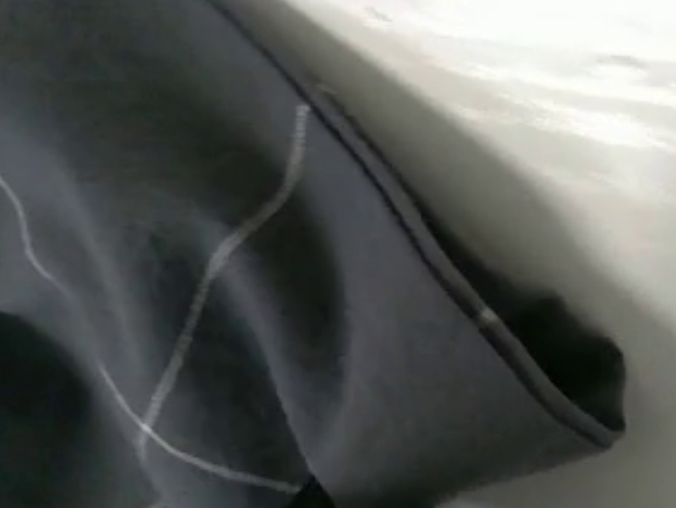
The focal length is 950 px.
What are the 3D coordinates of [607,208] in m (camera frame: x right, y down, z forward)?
(0.030, -0.005, 0.103)

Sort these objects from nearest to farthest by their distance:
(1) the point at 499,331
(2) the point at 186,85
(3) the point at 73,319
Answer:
(1) the point at 499,331 < (2) the point at 186,85 < (3) the point at 73,319

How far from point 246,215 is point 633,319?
0.054 meters

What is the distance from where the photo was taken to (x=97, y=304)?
151 mm

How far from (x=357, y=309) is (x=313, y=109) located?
0.026 metres

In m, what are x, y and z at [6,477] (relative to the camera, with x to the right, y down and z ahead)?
(-0.060, 0.040, 0.170)

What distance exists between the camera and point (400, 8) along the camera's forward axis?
0.112 m

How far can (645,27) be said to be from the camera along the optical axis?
3.70 inches

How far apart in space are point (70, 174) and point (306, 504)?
0.059 meters

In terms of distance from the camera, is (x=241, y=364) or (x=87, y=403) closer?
(x=241, y=364)

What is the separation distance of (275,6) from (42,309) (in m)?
0.074

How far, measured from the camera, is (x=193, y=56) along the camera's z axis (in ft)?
0.432

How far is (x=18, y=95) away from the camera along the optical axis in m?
0.147

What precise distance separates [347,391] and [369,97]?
38 millimetres

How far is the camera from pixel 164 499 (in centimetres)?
15.1

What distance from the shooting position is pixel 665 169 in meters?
0.098

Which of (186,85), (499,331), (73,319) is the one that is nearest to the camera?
(499,331)

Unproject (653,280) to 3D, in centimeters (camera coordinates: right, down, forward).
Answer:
(3.5, 0.3, 10.3)

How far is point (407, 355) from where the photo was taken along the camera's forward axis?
0.118 m

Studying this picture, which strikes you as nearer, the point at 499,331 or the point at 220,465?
the point at 499,331

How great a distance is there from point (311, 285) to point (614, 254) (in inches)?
1.64

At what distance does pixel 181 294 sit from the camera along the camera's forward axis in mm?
138

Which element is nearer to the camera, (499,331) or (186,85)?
(499,331)
